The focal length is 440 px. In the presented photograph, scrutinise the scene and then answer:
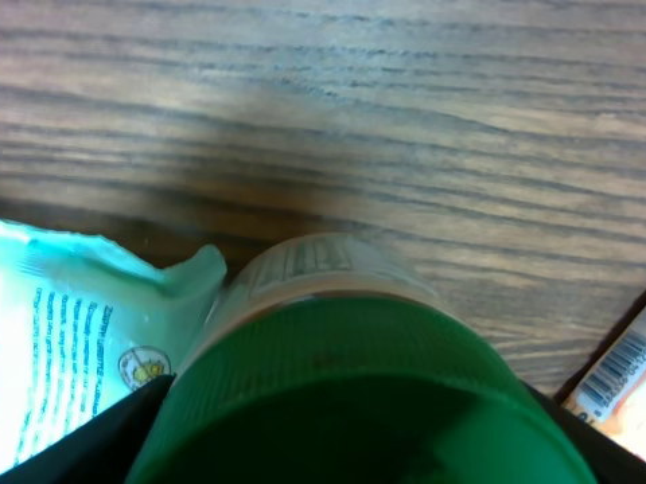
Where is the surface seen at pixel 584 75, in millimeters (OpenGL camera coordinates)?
(78, 50, -125)

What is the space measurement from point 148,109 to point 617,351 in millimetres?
159

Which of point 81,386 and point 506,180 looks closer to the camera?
point 81,386

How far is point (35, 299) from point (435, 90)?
0.115 meters

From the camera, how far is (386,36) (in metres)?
0.120

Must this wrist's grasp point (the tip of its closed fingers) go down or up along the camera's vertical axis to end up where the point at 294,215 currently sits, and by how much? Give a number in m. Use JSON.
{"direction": "up", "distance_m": 0.042}

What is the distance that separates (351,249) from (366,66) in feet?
0.170

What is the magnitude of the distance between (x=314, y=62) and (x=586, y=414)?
0.133 metres

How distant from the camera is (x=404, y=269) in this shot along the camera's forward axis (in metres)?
0.131

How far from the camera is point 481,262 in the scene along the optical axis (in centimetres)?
13.4

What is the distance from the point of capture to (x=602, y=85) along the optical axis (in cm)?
12.6

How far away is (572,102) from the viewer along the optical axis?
0.416 feet

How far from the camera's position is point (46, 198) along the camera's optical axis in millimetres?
123

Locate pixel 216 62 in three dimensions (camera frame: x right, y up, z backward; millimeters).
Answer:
(-29, 49, -119)

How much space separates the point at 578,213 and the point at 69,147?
0.150m

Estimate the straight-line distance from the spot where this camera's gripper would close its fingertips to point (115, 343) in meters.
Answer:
0.054

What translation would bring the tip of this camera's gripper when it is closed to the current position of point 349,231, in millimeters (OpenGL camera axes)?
(4, 37, -35)

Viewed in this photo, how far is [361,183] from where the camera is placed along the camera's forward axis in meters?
0.127

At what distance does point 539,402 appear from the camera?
0.253 feet

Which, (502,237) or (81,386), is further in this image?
(502,237)

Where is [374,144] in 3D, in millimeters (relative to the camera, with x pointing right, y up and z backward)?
(15, 28, -125)

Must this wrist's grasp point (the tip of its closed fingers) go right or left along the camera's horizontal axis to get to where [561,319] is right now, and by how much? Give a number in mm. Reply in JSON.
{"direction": "right", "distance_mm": 74}

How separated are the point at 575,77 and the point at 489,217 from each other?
48mm

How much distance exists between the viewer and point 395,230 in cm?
13.0

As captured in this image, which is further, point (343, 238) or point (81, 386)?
point (343, 238)
